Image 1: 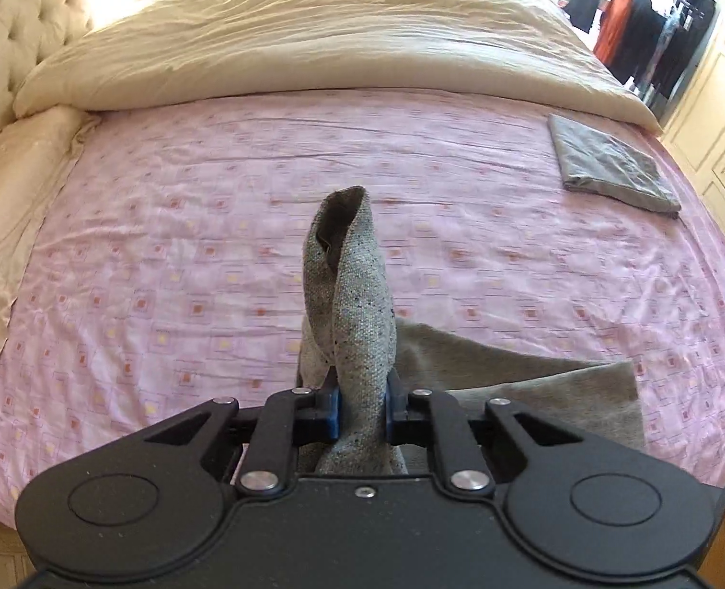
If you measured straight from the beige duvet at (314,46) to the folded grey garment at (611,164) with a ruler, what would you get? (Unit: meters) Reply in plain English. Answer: It's about 0.672 m.
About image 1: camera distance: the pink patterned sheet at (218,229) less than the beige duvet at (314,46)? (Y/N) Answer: Y
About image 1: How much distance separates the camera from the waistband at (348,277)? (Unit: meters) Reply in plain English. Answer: The depth is 0.135 m.
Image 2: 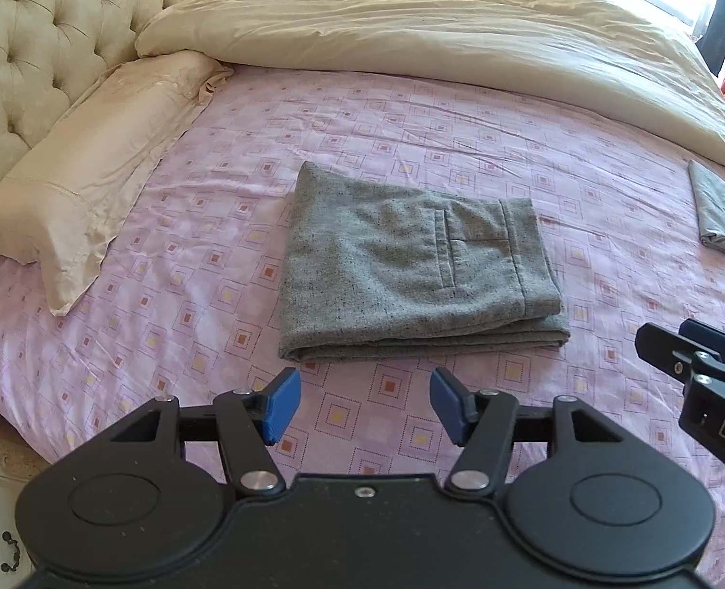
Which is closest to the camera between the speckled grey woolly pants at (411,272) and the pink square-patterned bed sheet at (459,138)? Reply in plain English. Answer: The speckled grey woolly pants is the nearer one.
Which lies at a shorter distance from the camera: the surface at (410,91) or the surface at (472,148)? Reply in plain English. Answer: The surface at (472,148) is closer.
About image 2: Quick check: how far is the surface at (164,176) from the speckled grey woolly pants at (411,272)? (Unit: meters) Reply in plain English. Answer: ~0.455 m
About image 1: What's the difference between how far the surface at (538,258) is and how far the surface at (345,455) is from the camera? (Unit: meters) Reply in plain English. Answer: I'd say 0.334 m.
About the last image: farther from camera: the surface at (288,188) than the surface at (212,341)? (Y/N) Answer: Y
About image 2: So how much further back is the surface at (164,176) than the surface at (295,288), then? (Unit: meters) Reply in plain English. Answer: Close to 0.178 m.
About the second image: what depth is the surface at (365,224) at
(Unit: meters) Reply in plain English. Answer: Somewhere near 0.375 m.
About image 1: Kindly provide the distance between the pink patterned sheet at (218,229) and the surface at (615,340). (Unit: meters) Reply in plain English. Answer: Roughly 0.554 m in a straight line.
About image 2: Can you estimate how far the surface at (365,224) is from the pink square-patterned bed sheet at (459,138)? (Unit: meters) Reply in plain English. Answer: Estimated: 0.255 m.
